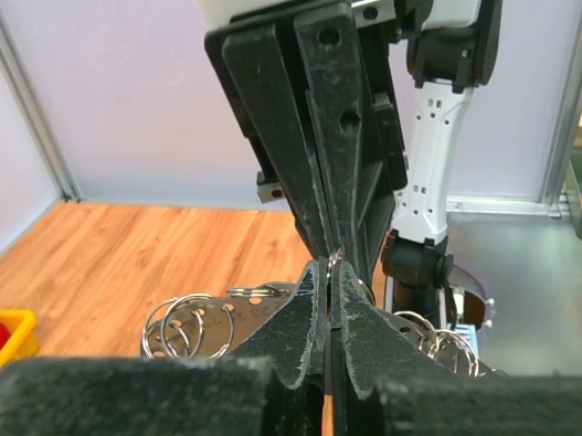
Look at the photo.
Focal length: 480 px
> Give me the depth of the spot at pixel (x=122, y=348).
Approx. 71.2 centimetres
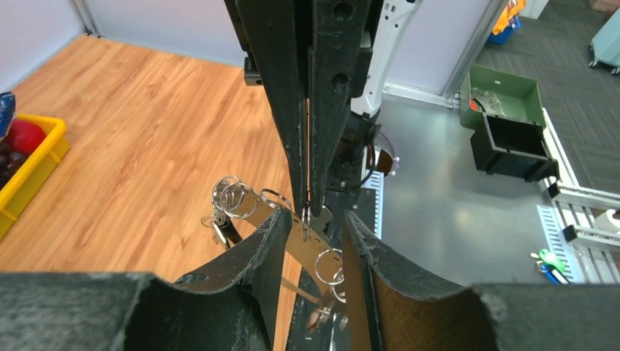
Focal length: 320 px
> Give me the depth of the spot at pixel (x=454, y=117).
Approx. 82.3 centimetres
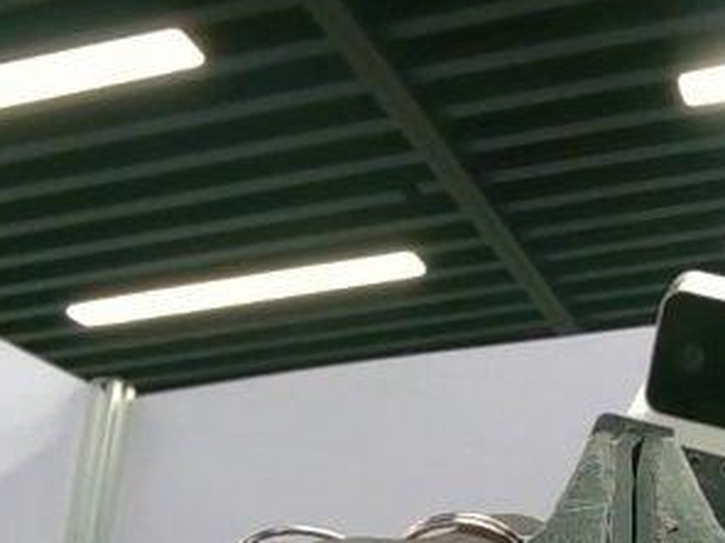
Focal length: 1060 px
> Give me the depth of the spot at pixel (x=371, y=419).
Approx. 105.7 centimetres
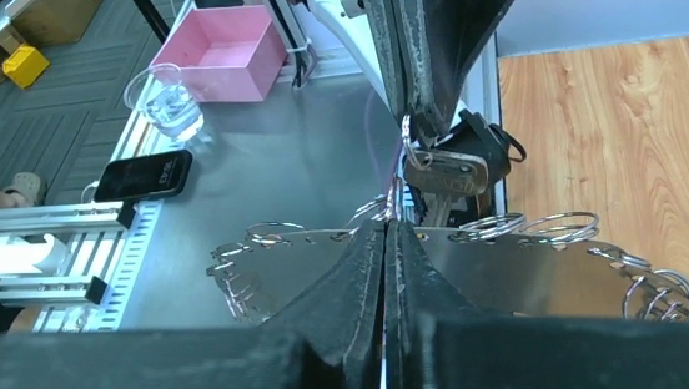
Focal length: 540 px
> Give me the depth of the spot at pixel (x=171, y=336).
Approx. 3.6 centimetres
